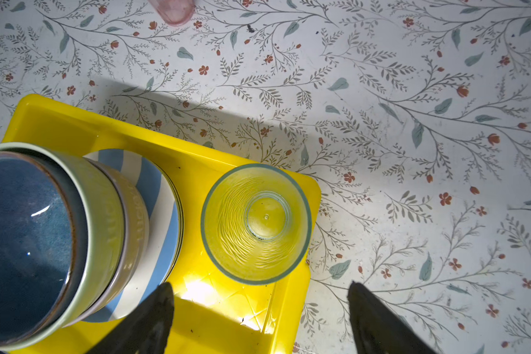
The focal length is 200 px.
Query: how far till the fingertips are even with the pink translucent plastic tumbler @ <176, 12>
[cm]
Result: Around 34.9 centimeters.
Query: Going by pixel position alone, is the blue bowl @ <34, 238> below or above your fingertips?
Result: Above.
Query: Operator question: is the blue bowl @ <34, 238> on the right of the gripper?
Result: No.
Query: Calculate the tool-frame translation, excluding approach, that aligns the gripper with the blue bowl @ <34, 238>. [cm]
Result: Left: 23.9 centimeters, down: 6.4 centimeters.
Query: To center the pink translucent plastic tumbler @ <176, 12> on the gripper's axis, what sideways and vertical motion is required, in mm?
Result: Left: 134 millimeters, up: 163 millimeters.
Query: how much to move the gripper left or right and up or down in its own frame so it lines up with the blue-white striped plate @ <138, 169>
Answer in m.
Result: Left: 0.162 meters, down: 0.026 meters.
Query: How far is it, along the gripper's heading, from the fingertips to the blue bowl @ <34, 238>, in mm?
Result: Around 107 millimeters.
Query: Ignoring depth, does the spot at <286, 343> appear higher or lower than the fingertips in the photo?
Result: Lower.
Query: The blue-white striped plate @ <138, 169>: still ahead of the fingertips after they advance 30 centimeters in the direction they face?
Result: No.
